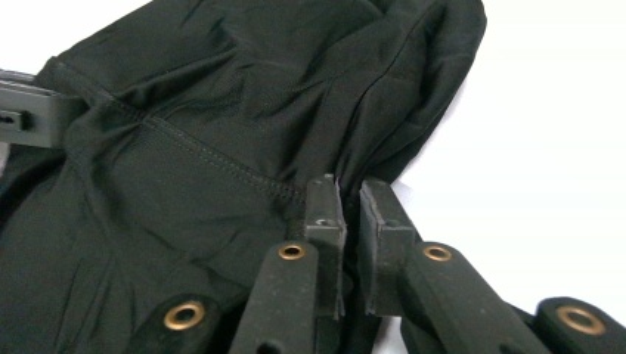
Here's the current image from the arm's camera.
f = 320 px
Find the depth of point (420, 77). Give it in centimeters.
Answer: Around 10.5 centimeters
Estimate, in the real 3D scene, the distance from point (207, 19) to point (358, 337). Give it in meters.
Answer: Around 0.164 meters
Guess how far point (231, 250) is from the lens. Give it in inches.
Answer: Around 3.8 inches
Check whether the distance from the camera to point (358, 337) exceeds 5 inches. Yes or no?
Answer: No
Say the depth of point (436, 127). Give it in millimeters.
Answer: Around 97 millimeters
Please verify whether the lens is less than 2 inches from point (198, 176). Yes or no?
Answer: No
